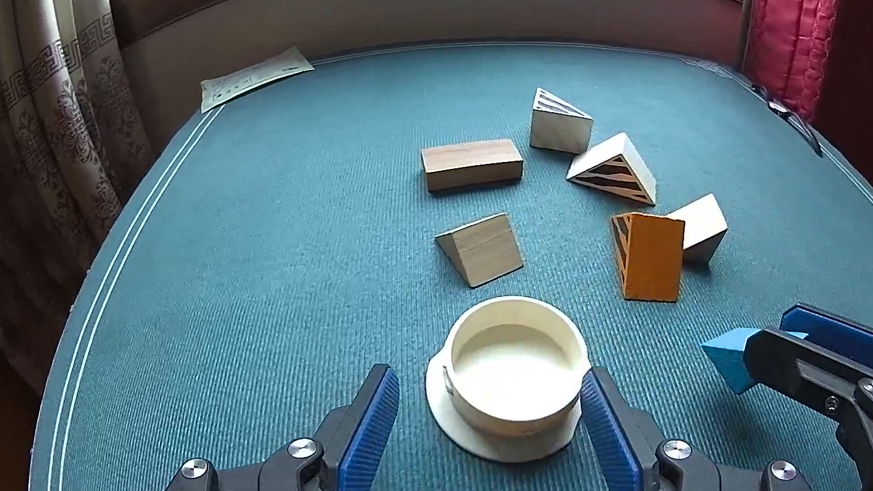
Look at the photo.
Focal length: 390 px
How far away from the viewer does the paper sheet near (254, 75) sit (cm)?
37.4 cm
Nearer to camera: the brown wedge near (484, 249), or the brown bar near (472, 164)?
the brown wedge
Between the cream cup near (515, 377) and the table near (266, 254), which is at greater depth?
the table
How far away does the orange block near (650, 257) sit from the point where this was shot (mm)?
174 mm
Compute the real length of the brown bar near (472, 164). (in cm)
6.0 cm
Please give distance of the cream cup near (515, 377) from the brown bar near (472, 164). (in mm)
133 mm
